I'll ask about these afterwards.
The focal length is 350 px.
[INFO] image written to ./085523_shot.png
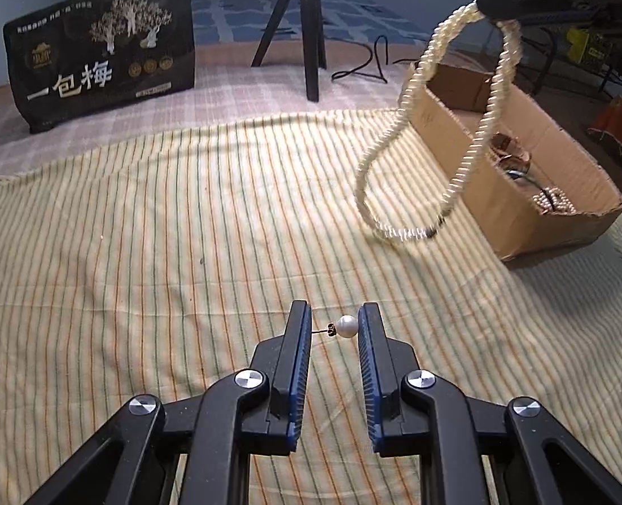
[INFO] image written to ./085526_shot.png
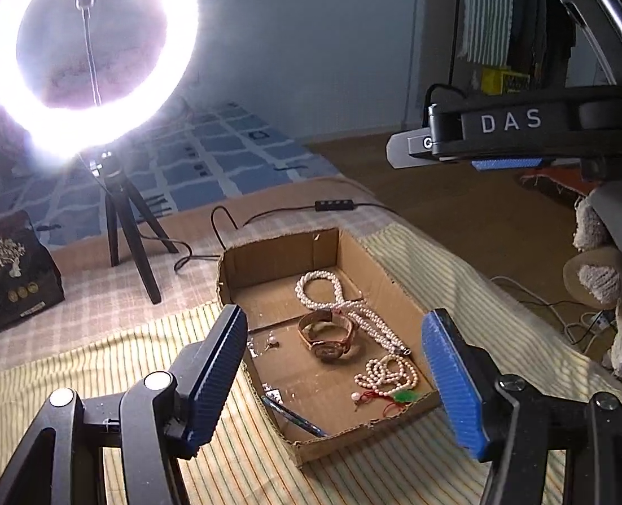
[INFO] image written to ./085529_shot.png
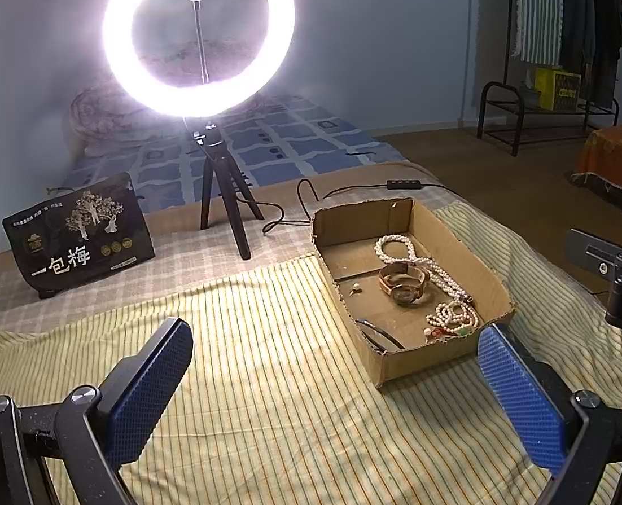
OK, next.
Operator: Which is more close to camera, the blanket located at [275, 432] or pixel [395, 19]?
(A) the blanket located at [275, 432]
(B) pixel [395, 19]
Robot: A
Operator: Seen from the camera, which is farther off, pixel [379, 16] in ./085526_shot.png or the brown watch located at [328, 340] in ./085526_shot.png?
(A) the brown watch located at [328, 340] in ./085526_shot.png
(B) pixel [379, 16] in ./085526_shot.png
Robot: B
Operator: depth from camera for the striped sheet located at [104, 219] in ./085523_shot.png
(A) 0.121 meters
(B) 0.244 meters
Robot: B
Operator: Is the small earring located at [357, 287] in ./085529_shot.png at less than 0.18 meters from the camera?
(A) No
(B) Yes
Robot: A
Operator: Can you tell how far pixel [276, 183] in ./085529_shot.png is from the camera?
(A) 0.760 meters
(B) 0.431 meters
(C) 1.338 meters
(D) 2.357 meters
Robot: A
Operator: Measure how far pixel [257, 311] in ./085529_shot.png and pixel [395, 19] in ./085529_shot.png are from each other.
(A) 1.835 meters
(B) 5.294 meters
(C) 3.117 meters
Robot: A
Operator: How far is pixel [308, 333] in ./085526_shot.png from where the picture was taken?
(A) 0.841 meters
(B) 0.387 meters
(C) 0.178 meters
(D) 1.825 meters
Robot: B
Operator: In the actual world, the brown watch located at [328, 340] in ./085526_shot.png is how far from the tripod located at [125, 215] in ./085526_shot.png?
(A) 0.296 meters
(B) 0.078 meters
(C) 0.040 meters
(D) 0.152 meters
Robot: A
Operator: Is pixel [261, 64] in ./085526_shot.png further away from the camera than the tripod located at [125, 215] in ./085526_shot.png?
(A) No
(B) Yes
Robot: B
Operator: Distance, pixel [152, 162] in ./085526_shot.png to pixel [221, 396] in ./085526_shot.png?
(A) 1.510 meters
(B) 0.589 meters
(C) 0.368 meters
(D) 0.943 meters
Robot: D
